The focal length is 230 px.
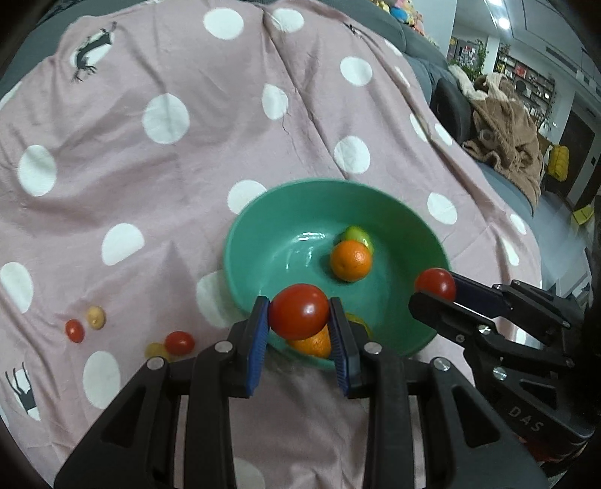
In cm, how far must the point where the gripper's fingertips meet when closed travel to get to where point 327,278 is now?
13.3

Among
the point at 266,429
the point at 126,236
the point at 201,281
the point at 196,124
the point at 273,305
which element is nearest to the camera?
the point at 273,305

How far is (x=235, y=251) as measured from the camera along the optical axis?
0.186 m

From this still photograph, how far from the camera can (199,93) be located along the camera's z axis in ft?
0.810

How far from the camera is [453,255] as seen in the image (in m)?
0.308

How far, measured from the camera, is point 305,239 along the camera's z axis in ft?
0.923

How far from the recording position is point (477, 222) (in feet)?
1.148

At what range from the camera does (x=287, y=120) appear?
0.375 meters

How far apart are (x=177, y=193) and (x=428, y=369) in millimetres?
342

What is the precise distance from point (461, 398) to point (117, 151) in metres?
0.364

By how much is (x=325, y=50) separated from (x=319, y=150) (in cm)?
21.5

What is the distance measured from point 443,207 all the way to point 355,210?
0.220m

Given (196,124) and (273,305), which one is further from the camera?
(196,124)

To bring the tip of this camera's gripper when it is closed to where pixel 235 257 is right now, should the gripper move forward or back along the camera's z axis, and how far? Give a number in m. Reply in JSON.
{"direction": "forward", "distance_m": 0.054}

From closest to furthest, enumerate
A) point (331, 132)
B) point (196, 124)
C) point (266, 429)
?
point (266, 429) → point (196, 124) → point (331, 132)

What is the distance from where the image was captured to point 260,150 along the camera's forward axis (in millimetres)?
361

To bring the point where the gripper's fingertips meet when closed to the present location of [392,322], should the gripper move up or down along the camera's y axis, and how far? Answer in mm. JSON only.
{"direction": "down", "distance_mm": 45}

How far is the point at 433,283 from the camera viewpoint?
0.117 m

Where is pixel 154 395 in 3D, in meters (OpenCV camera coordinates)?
(-0.044, 0.045, 0.048)

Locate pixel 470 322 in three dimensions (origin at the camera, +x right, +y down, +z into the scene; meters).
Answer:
(0.084, 0.038, 0.087)

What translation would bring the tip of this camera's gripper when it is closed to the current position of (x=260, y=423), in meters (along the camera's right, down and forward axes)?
(-0.032, 0.110, 0.014)

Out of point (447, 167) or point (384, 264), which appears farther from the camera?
point (447, 167)

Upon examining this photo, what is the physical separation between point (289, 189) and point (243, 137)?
17.2cm

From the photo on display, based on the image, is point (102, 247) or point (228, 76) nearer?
point (102, 247)

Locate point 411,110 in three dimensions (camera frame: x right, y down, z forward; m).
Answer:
(0.239, -0.293, 0.395)

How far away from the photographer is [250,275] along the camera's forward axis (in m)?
0.216

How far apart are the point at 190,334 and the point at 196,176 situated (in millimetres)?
227
